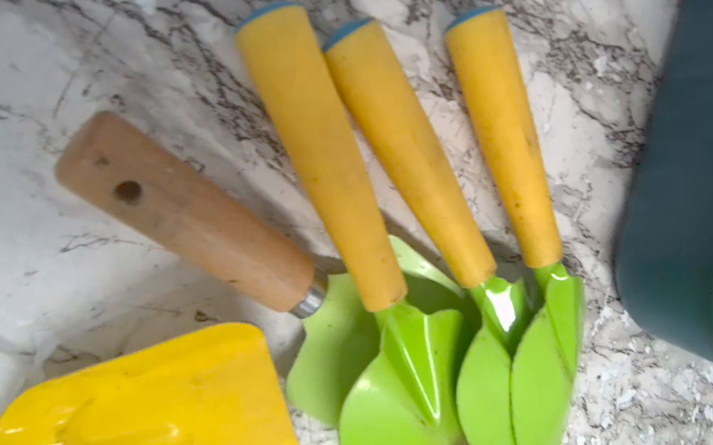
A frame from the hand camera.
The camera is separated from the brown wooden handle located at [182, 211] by 13.8 centimetres.
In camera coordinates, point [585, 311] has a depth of 24.7 centimetres.
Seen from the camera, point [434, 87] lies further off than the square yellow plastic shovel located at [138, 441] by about 4.3 centimetres.
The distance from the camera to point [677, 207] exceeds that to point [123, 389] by 6.0 centimetres.
